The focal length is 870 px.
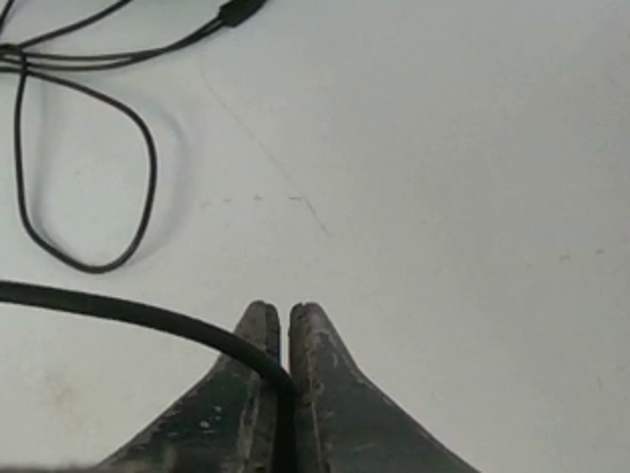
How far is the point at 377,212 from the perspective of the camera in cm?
41.1

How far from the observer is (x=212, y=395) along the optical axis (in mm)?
102

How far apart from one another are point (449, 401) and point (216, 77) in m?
0.224

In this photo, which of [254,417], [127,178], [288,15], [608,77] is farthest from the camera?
[288,15]

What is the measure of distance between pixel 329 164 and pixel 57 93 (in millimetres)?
176

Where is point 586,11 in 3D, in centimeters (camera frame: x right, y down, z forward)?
(13.9, -11.6, 44.5)

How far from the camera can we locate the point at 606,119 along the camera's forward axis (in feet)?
1.345

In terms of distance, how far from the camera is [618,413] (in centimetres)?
34.1

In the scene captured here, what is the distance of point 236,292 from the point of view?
1.325 feet

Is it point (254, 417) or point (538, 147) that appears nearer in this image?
point (254, 417)

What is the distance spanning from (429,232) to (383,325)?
50mm

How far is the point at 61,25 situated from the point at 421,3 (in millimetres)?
221

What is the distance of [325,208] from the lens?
0.418 meters

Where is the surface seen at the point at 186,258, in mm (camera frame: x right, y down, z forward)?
(-63, 10, 420)

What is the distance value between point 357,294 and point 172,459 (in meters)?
0.311

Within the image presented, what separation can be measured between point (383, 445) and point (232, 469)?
0.016 meters

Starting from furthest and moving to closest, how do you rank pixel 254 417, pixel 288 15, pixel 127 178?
1. pixel 288 15
2. pixel 127 178
3. pixel 254 417

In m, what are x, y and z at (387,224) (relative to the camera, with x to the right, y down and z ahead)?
(0.033, -0.006, 0.406)

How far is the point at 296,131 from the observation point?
44.6 centimetres

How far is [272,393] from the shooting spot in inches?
4.03

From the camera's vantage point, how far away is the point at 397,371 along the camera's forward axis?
1.210 feet

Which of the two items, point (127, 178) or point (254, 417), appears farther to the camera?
point (127, 178)

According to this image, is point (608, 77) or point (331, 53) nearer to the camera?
point (608, 77)
